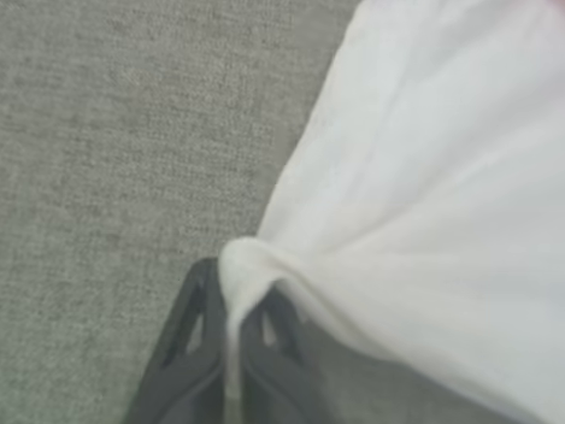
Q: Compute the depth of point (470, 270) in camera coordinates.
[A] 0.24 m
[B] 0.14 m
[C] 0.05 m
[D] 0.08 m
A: B
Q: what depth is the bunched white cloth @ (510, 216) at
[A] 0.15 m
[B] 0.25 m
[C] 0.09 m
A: A
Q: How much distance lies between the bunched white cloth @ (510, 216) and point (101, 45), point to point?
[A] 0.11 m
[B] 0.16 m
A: A
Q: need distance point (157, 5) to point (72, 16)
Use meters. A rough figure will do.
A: 0.02 m
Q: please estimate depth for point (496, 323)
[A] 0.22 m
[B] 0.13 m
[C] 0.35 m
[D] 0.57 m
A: B
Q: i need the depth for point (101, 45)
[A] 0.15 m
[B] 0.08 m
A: A
